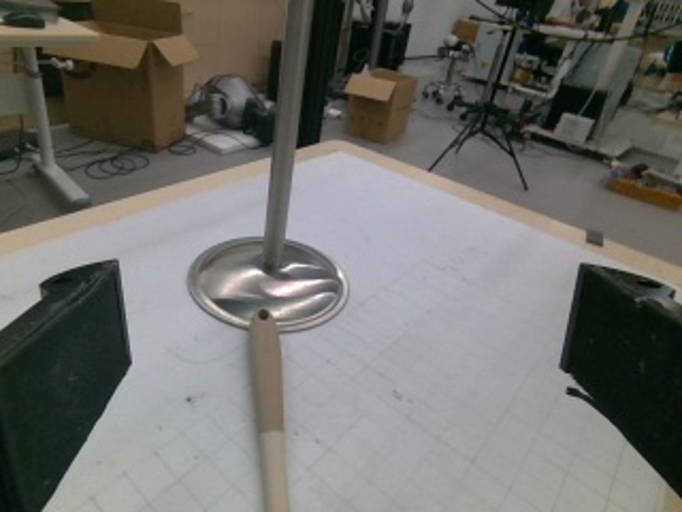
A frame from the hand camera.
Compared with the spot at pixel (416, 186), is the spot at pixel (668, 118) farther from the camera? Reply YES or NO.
YES.

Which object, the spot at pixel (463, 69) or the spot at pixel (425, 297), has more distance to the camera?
The spot at pixel (463, 69).

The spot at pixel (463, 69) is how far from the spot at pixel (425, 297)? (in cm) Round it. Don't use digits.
Four hundred ninety-five centimetres.

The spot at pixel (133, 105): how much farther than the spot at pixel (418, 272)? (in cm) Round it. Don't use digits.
One hundred sixty-nine centimetres.

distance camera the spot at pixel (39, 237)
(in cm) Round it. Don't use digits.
Forty-three centimetres.

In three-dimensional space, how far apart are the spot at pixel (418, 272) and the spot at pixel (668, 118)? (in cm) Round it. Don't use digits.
Four hundred eighty-eight centimetres.

